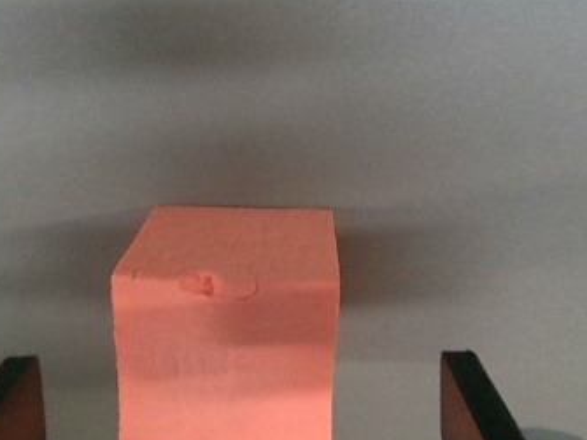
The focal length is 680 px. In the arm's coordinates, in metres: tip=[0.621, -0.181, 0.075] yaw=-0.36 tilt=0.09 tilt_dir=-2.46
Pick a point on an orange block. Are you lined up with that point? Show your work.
Orange block: at (226, 340)
Going straight down, the gripper lands at: (249, 339)
Error right in the picture ~ -0.005 m
Error up in the picture ~ -0.001 m
Picture right, in the arm's axes = (cos(yaw), sin(yaw)) = (cos(-0.36), sin(-0.36)) = (0.936, -0.352)
Picture up, in the arm's axes = (-sin(yaw), cos(yaw)) = (0.352, 0.936)
Move = error right * picture right + error up * picture up = -0.005 * (0.936, -0.352) + (-0.001) * (0.352, 0.936) = (-0.005, 0.001) m
Target = tip + move = (0.621, -0.181) + (-0.005, 0.001) = (0.616, -0.180) m
Length of the move = sqrt((-0.005)**2 + 0.001**2) = 0.005 m
Lined up (within 0.02 m)? 0.005 < 0.02, so yes
